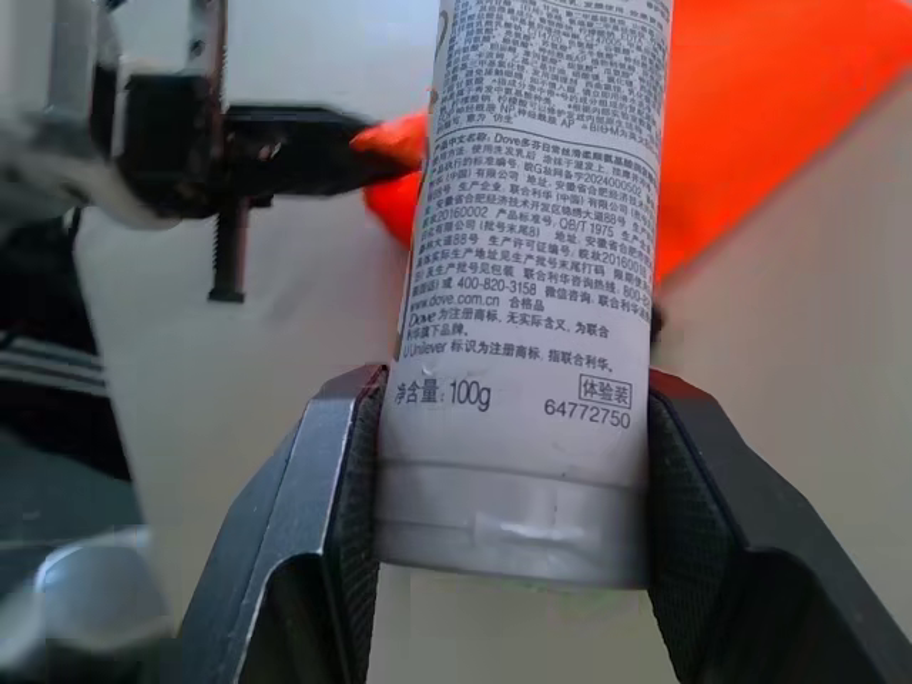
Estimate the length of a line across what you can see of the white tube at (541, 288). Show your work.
Actual size ≈ 3.7 cm
Edges: (408, 283), (650, 293)
Size in the image = √((650 - 408)² + (293 - 283)²) = 242 px
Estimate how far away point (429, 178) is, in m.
0.09
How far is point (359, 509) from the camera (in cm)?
7.0
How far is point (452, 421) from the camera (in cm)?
7.3
